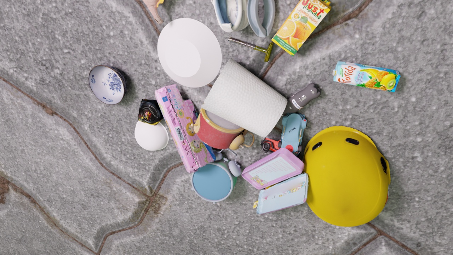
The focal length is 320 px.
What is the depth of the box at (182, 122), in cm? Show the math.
Edge pixels: (168, 85), (202, 166)
True size ~ 23.0 cm
Size in the image = sqrt((202 - 168)**2 + (166 - 85)**2) = 88 px
Distance from the camera = focal length * true size / size in the image = 320 * 23.0 / 88 = 83.6 cm
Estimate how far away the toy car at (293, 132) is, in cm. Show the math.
Edge pixels: (301, 113), (293, 153)
True size ~ 9.6 cm
Size in the image = sqrt((301 - 293)**2 + (153 - 113)**2) = 41 px
Distance from the camera = focal length * true size / size in the image = 320 * 9.6 / 41 = 74.9 cm
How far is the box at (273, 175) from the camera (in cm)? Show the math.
Edge pixels: (251, 185), (304, 163)
True size ~ 14.3 cm
Size in the image = sqrt((304 - 251)**2 + (185 - 163)**2) = 57 px
Distance from the camera = focal length * true size / size in the image = 320 * 14.3 / 57 = 80.3 cm
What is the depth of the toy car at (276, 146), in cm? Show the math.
Edge pixels: (260, 143), (300, 152)
True size ~ 10.3 cm
Size in the image = sqrt((300 - 260)**2 + (152 - 143)**2) = 41 px
Distance from the camera = focal length * true size / size in the image = 320 * 10.3 / 41 = 80.4 cm
